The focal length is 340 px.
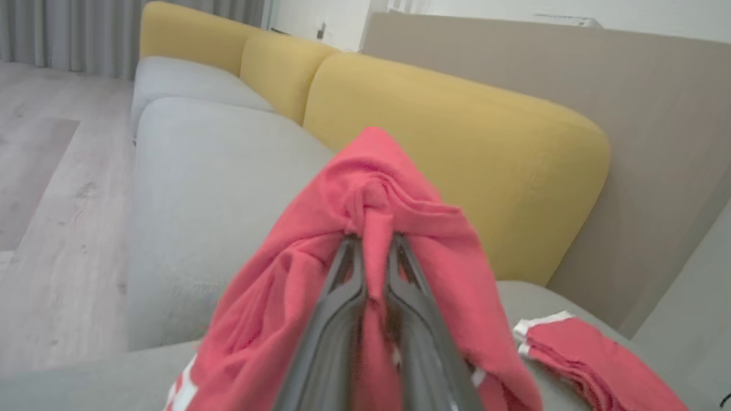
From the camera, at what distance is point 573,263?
0.852 m

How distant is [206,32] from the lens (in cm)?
219.9

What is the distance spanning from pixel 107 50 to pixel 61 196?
7.234 feet

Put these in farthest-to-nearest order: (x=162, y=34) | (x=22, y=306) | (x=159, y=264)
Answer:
(x=162, y=34) > (x=22, y=306) > (x=159, y=264)

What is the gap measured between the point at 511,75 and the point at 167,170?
0.970 m

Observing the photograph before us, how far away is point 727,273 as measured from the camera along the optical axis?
0.732m

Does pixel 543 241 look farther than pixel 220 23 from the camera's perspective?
No

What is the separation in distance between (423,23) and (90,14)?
2631mm

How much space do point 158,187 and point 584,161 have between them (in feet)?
2.763

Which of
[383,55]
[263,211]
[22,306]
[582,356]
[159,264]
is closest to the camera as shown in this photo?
[582,356]

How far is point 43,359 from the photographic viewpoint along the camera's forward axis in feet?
1.949

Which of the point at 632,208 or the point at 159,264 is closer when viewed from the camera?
the point at 159,264

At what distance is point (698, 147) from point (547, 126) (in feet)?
1.082

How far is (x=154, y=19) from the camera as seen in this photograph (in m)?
2.102

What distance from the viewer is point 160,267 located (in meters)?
0.457

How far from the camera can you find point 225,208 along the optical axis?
22.68 inches

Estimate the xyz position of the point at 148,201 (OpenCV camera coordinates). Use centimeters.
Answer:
(-38.6, -0.7, 60.5)

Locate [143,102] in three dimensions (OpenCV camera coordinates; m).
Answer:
(-0.907, -0.422, 1.393)

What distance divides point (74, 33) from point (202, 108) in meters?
2.324

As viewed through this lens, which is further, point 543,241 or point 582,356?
point 543,241

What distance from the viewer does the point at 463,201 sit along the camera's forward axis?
760 mm

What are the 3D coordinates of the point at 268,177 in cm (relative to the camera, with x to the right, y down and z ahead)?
(-20.3, -5.8, 72.1)

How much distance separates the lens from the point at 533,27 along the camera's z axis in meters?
0.972
